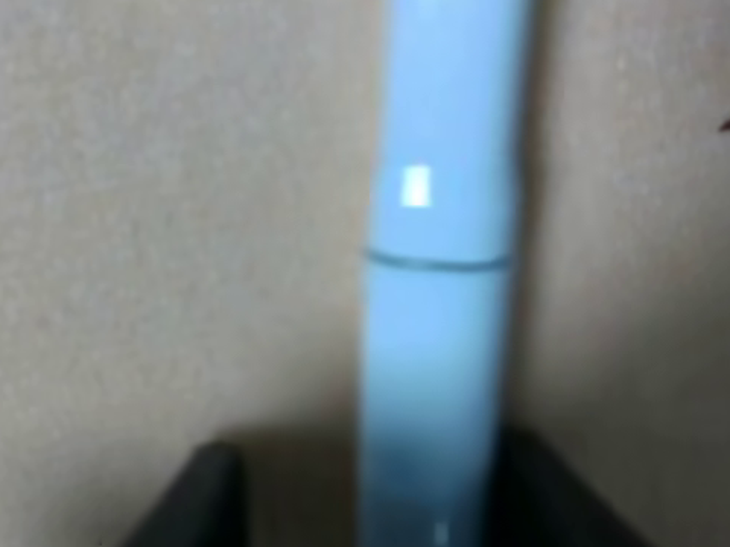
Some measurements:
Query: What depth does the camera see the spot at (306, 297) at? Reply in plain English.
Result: 11.6 cm or so.
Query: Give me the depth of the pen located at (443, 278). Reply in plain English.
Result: The pen located at (443, 278) sits about 10.1 cm away.
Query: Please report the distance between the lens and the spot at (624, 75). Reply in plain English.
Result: 10.5 cm, roughly.
